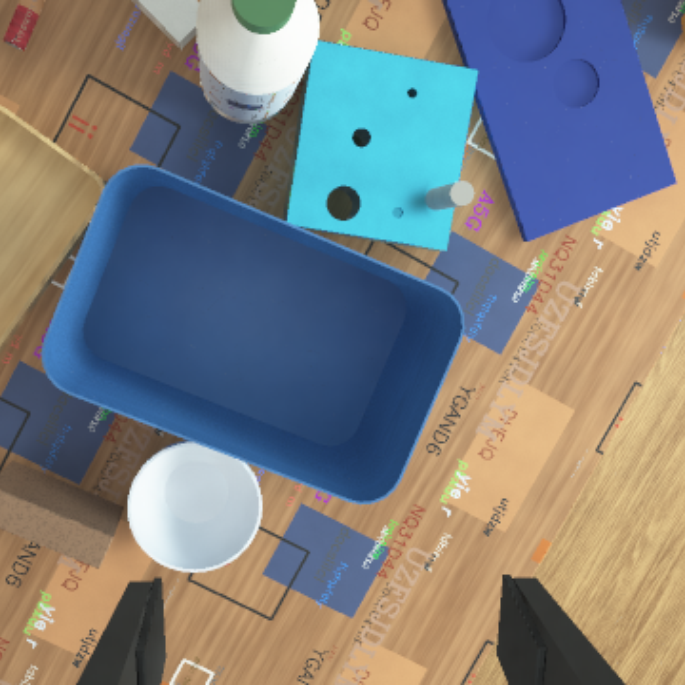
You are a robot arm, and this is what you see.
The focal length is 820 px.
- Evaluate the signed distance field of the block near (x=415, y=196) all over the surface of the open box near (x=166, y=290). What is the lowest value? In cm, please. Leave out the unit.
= 0.4
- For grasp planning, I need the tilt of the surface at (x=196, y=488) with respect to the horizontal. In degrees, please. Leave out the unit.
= 0
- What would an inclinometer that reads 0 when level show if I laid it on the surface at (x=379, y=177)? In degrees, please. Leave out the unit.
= 0
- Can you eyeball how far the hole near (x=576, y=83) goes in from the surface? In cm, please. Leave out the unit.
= 0.3
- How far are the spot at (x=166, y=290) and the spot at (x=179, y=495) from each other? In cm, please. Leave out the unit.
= 14.4
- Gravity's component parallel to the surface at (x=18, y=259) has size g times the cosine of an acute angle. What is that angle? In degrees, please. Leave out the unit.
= 90
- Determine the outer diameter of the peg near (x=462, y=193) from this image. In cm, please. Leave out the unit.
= 1.5
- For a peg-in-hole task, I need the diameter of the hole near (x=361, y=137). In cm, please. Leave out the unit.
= 1.2
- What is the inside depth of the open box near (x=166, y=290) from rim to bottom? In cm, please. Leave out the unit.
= 13.0
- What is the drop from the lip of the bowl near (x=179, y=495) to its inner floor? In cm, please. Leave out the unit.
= 3.5
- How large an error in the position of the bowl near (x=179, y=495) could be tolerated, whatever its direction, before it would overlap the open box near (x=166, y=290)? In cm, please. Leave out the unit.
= 1.7
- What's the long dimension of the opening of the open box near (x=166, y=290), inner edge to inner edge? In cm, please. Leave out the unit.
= 20.5
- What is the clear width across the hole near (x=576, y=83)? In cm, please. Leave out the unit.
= 3.3
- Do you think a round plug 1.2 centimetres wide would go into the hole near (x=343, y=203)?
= Yes.
